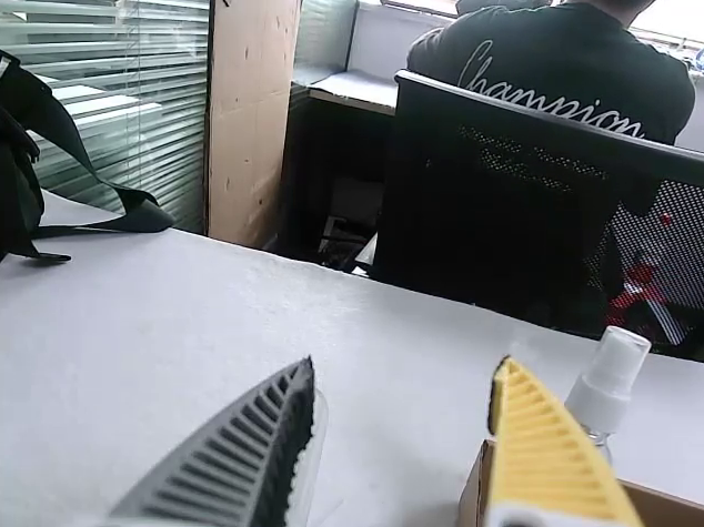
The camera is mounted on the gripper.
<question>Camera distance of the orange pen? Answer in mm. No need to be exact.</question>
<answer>The camera can't see the orange pen from here.</answer>
<question>Is a black office chair in the frame?</question>
<answer>Yep.</answer>
<question>What's the extra depth of point (569, 305) beyond point (689, 455)? Answer in mm. No need to be exact.</question>
<answer>243 millimeters.</answer>
<question>how far away is point (609, 155) from the camera in this shot
Answer in mm. No need to be exact.</question>
<answer>473 millimeters.</answer>
<question>Point to the black bag, then give the depth in mm.</question>
<answer>(29, 143), 436 millimeters</answer>
